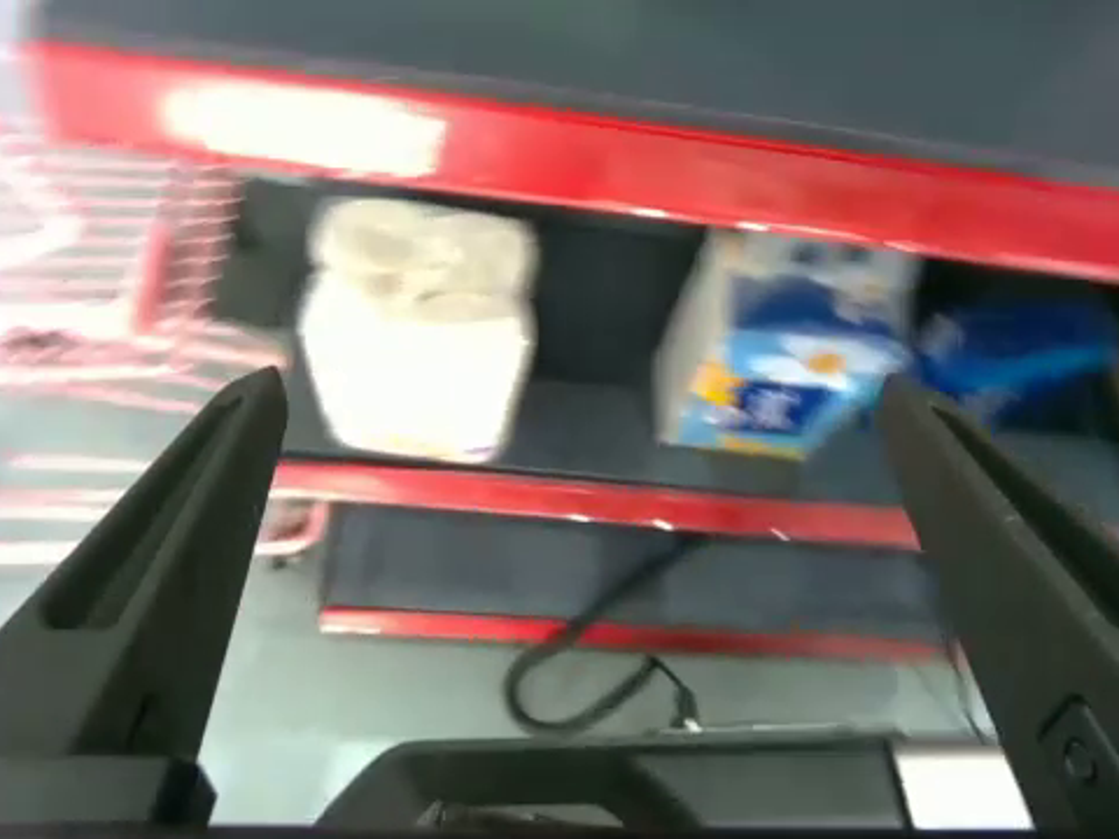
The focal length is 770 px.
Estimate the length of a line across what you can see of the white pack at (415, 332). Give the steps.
Real size ~ 21.2 cm
Opposite edges: (399, 453), (433, 206)
Size in pixels = sqrt((433 - 399)**2 + (453 - 206)**2) = 249 px
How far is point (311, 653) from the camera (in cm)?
112.3
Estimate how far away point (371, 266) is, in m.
0.589
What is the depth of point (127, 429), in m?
1.216
